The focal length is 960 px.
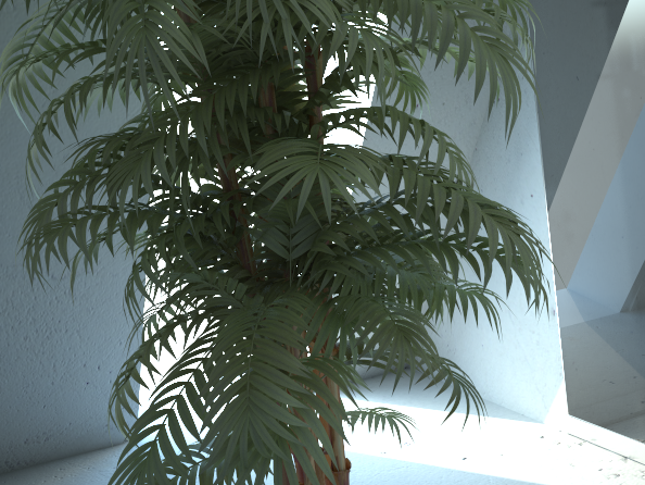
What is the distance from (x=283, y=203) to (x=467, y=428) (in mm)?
1911

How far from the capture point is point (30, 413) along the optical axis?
316 centimetres

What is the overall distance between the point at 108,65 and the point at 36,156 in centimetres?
47

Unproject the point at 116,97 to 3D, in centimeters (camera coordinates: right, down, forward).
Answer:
(-53, -37, 248)

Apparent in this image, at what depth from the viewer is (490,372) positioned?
334cm

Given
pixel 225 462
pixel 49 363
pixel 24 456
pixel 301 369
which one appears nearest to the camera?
pixel 225 462

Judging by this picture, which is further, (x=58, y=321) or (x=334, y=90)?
(x=58, y=321)

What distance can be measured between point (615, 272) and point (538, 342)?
1.57 feet

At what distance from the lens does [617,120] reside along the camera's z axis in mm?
2531

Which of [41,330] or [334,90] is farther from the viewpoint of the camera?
[41,330]

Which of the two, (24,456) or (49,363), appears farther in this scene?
(24,456)

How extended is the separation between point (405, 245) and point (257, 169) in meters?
0.29

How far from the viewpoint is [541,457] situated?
2834 mm

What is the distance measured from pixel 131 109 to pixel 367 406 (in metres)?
1.50

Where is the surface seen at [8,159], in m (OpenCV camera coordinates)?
(-0.80, -0.21, 2.47)

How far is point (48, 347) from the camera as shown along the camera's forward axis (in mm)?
2991

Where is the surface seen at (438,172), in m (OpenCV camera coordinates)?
(0.17, -0.10, 1.43)

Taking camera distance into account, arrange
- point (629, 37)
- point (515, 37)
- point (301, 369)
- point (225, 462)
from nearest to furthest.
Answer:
point (225, 462), point (301, 369), point (515, 37), point (629, 37)

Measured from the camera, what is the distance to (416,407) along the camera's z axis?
11.2 feet

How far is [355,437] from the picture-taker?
10.5 feet

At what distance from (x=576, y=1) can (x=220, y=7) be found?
1.38 meters

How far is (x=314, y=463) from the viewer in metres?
1.62

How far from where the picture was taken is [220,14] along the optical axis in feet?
5.76
